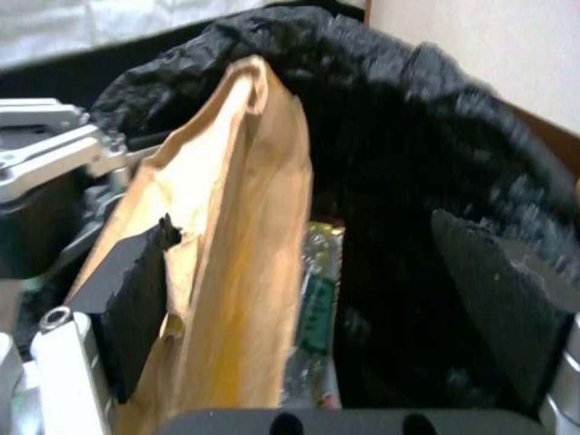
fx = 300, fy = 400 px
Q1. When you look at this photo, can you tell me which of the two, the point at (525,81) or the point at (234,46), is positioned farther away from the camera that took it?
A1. Between the point at (234,46) and the point at (525,81), the one that lies farther from the camera is the point at (525,81).

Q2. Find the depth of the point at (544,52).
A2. The depth of the point at (544,52) is 13.3 inches.

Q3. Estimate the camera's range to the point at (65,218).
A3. The point at (65,218) is at a depth of 5.0 inches.

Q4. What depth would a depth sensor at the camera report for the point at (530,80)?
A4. The depth at the point at (530,80) is 14.0 inches.

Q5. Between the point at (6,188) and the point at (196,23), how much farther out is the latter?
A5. The camera's distance to the point at (196,23) is greater than its distance to the point at (6,188) by 13.1 inches.

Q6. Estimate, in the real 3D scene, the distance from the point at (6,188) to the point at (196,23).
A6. As the crow flies, the point at (6,188) to the point at (196,23) is 15.6 inches.

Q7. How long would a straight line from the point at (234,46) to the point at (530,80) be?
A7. The 3D distance between the point at (234,46) and the point at (530,80) comes to 14.8 inches.

